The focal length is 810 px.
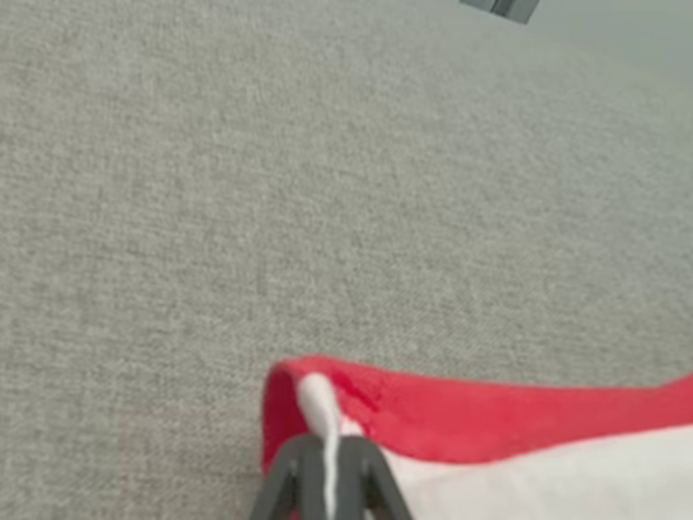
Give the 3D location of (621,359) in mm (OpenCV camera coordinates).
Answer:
(61, 22, 180)

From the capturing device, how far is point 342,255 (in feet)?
0.559

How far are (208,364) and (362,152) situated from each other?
84mm

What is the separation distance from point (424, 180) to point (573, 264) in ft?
0.136

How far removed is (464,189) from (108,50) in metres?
0.092

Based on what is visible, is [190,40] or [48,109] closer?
[48,109]

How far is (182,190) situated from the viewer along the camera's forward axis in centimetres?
16.8

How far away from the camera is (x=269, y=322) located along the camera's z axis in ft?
0.490

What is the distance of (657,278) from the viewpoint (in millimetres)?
212

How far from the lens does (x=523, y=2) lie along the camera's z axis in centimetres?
64.2

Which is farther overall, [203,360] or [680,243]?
[680,243]

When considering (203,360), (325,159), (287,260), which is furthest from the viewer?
(325,159)

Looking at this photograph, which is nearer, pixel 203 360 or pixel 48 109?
pixel 203 360

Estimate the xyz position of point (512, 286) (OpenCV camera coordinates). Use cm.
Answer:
(3.7, 0.6, 18.5)

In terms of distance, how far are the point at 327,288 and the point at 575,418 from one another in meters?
0.059

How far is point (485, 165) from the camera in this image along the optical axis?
222mm

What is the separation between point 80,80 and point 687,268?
0.160 meters

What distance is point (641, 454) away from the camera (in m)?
0.113

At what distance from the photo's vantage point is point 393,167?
204 millimetres

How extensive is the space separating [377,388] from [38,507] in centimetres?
5.0

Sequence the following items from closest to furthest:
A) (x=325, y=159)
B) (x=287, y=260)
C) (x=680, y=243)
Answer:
(x=287, y=260)
(x=325, y=159)
(x=680, y=243)

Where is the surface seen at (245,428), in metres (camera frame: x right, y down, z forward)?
(-0.016, 0.027, 0.131)

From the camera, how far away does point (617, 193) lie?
23.9 cm
